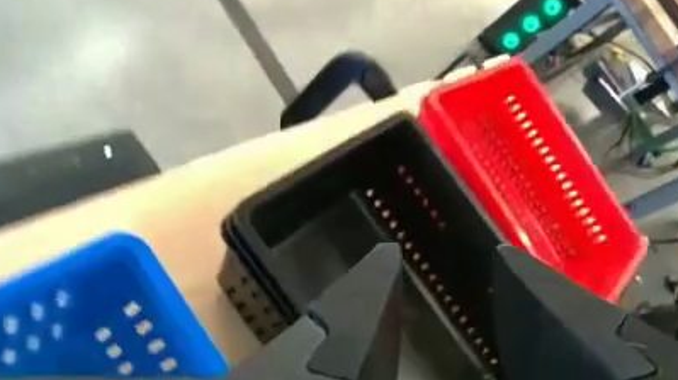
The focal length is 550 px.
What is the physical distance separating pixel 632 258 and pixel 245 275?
24.7 centimetres

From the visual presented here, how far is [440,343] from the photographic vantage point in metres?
0.291

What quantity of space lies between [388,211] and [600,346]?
9.13 inches

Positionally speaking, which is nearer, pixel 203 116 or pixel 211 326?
pixel 211 326

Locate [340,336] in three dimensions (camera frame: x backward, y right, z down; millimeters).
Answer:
(-68, 0, 18)

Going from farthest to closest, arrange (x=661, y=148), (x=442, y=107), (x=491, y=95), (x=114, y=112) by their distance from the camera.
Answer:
1. (x=661, y=148)
2. (x=114, y=112)
3. (x=491, y=95)
4. (x=442, y=107)

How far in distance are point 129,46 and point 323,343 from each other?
1.535m

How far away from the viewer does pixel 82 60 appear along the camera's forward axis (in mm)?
1378

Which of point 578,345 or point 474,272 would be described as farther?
point 474,272

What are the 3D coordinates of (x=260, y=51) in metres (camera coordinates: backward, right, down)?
(-1.645, -0.223, -0.407)

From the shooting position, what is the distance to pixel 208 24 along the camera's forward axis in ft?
5.292

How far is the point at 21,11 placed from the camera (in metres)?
1.352

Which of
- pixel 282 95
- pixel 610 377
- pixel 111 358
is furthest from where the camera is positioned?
pixel 282 95

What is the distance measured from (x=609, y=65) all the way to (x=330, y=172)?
2767 millimetres

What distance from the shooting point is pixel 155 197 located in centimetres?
25.1

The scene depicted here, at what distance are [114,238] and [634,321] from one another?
0.145 meters

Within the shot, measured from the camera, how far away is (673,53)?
4.323ft

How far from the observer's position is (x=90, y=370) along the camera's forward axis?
0.655 feet

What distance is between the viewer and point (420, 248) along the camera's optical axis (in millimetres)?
293

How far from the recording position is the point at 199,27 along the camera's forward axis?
158.9 cm

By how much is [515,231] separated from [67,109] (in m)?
1.269

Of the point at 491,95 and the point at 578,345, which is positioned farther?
the point at 491,95

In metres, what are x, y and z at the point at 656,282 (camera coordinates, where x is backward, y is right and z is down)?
(-0.667, 0.410, 0.120)
